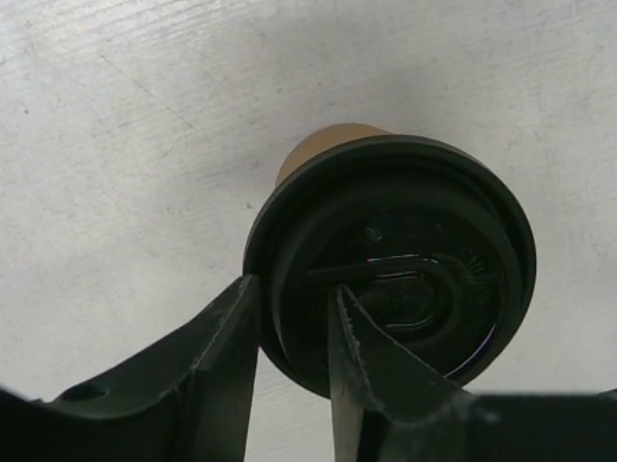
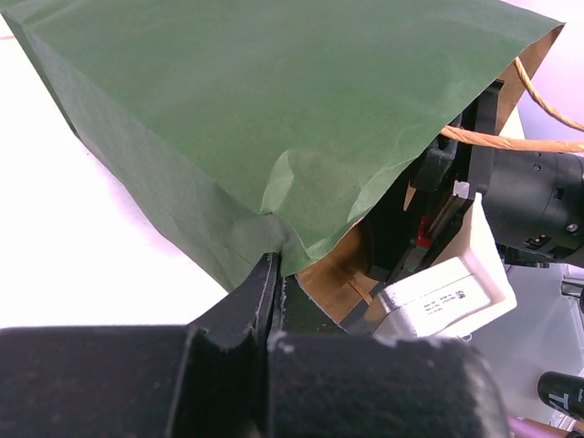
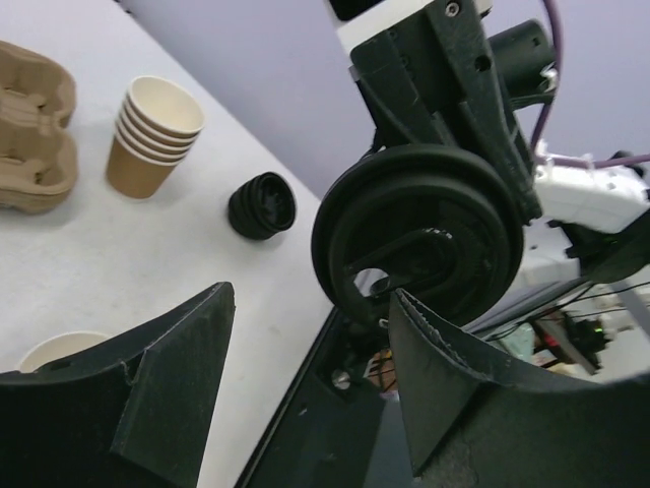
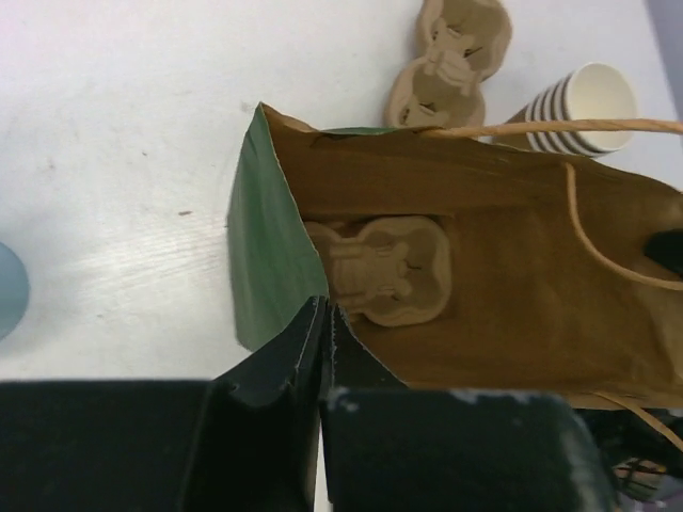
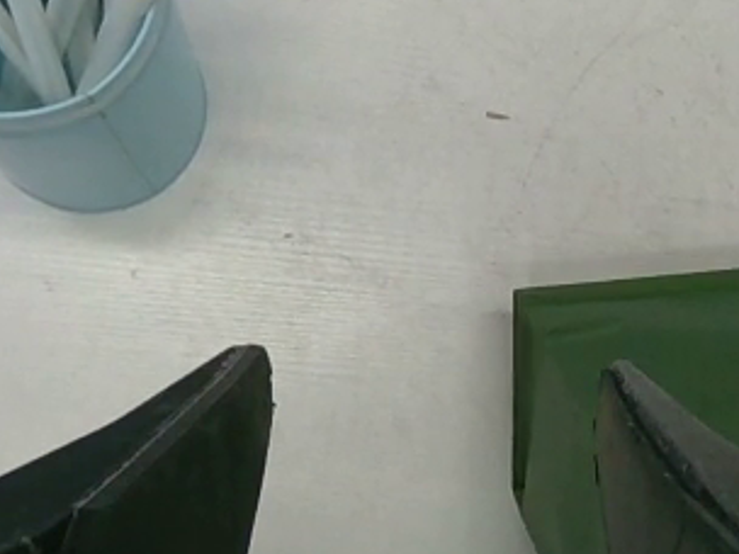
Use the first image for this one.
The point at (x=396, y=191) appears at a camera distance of six inches.
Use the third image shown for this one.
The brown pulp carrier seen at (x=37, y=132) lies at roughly seventeen inches from the camera.
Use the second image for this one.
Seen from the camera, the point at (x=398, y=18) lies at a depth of seven inches.
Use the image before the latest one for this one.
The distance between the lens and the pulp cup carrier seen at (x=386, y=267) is fourteen inches.
